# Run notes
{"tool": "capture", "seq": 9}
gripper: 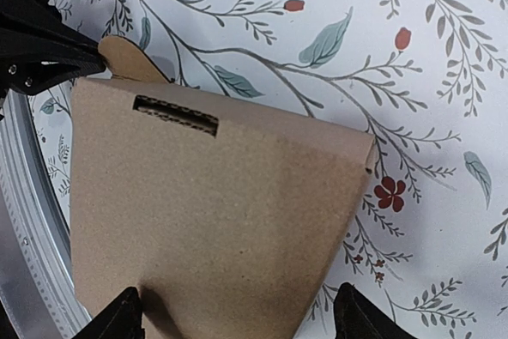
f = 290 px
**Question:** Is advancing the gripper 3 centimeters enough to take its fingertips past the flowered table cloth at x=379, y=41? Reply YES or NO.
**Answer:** NO

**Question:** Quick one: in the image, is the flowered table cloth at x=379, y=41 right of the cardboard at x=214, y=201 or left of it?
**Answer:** Right

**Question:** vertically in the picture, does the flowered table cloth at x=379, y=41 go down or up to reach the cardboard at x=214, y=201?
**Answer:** Down

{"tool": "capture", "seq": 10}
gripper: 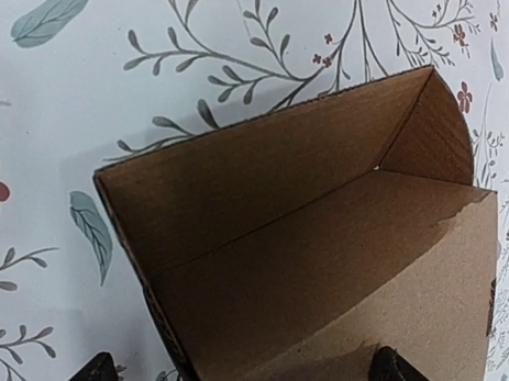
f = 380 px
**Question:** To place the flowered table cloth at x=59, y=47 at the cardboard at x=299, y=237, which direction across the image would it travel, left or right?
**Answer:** Right

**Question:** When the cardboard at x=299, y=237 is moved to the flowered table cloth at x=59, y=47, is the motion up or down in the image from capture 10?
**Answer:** Up

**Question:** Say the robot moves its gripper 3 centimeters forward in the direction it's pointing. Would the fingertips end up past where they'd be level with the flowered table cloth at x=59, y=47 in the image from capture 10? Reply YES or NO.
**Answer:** NO

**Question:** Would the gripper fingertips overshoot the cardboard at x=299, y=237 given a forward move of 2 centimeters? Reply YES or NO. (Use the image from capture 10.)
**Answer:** NO

